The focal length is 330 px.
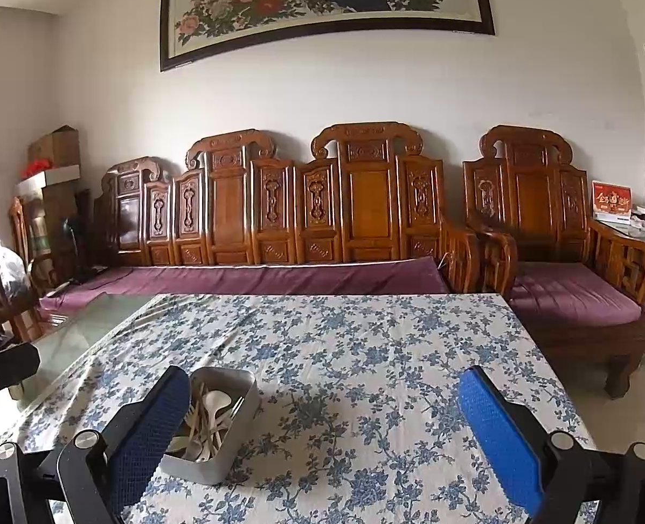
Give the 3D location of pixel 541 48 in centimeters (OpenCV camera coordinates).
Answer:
(112.3, -112.2, 116.7)

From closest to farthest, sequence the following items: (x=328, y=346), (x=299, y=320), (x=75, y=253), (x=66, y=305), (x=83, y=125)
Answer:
(x=328, y=346), (x=299, y=320), (x=66, y=305), (x=75, y=253), (x=83, y=125)

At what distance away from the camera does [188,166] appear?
1.669 metres

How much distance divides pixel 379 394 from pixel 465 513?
0.267m

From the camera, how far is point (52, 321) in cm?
135.9

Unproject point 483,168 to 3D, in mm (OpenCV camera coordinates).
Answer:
(754, -448, 1395)

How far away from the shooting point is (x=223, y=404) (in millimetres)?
492

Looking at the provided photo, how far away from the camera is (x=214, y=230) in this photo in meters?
1.676

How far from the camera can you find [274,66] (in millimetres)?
1478

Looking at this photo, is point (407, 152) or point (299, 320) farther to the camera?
point (407, 152)

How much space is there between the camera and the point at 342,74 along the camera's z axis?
143.9 cm

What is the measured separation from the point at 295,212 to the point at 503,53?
135.8 centimetres

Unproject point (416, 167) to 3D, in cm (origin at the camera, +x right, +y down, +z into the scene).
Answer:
(43.4, -44.0, 145.3)

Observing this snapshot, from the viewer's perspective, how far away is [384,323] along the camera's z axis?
76.4 cm

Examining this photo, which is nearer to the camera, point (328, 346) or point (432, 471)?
point (432, 471)

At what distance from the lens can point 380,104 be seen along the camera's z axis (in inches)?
57.26

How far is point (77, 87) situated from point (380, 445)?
2737 millimetres

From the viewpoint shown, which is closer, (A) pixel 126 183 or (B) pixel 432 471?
(B) pixel 432 471

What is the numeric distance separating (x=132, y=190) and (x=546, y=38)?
252.4 cm

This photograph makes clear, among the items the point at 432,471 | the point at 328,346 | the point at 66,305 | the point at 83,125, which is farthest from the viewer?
the point at 83,125

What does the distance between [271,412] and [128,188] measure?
1829 mm

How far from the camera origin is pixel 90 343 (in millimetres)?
730

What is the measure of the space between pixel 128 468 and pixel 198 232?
69.11 inches
